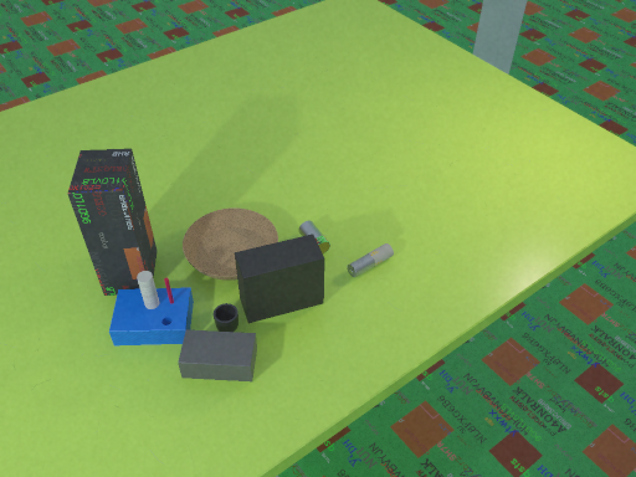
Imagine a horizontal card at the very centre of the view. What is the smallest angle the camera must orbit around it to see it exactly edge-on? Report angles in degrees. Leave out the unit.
46
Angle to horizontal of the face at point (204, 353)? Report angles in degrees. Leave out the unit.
0
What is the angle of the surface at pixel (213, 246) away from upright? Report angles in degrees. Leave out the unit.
90
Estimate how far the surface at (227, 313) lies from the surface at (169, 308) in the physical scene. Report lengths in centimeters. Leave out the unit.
8
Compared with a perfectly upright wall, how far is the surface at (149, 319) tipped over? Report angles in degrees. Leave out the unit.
90
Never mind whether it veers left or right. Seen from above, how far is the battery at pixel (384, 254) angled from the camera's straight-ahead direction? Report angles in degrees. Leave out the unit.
53
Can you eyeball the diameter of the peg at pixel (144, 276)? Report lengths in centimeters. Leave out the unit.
2
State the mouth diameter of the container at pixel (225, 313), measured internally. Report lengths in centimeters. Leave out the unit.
3
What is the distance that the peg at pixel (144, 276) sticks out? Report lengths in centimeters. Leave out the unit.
5
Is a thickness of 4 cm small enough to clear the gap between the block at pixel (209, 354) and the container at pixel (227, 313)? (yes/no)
no
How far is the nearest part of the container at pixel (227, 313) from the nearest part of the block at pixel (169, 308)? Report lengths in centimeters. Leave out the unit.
3
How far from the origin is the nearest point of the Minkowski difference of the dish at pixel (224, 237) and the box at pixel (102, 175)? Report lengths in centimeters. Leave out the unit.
4
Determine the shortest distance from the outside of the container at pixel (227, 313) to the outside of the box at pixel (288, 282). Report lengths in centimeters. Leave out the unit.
1
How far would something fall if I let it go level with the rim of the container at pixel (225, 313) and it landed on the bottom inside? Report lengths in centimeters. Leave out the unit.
2
